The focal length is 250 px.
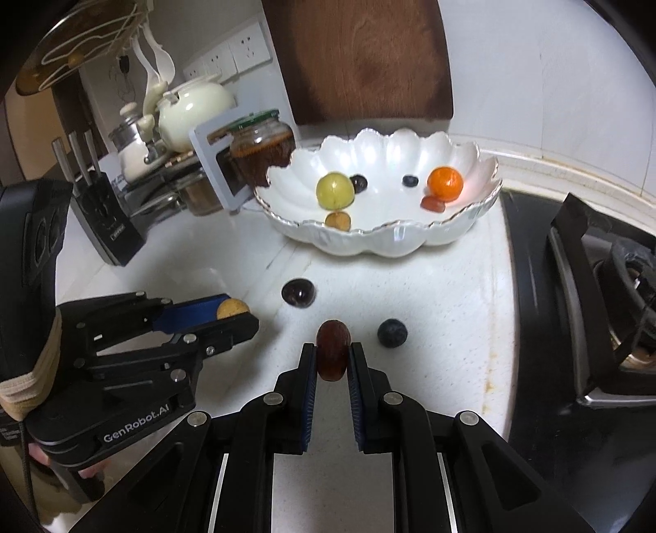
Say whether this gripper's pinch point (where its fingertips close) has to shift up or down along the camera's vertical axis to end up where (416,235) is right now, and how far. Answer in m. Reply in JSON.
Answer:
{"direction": "up", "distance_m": 0.070}

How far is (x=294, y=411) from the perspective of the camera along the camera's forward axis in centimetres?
7.5

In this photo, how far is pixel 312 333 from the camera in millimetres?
205

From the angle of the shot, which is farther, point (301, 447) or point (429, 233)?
point (429, 233)

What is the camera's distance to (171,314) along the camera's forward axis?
0.137 m

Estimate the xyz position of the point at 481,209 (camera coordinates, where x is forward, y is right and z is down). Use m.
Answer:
(0.179, 0.125, -0.060)

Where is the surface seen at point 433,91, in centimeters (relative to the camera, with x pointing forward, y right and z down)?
(25.1, 13.8, -25.9)

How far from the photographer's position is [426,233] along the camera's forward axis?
179 mm

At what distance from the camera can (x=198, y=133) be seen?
28.4 centimetres

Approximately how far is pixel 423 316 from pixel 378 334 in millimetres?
42

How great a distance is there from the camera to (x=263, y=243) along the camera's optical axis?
12.43 inches

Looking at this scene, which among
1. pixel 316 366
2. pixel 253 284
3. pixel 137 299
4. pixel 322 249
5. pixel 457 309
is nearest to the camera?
pixel 316 366

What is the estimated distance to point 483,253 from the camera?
0.720 ft

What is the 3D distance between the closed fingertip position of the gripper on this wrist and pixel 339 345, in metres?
0.011

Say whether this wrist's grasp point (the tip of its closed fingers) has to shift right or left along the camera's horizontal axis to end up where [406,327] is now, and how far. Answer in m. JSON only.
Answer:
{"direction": "right", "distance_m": 0.057}

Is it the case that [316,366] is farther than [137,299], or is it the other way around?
[137,299]

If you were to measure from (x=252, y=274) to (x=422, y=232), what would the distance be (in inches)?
7.43

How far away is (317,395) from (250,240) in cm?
23.4

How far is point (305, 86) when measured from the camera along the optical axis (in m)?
0.319

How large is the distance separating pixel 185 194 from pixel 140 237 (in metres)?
0.166

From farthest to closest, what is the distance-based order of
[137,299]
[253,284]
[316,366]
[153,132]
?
[153,132]
[253,284]
[137,299]
[316,366]

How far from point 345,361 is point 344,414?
0.061 m

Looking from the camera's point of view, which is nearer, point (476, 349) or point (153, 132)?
point (476, 349)

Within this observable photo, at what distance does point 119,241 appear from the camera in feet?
1.289

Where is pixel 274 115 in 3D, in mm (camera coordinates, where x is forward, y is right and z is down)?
(299, -81, -237)

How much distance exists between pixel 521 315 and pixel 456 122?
30.4 cm

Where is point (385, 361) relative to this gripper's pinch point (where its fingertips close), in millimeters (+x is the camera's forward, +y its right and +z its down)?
(45, 38, 21)
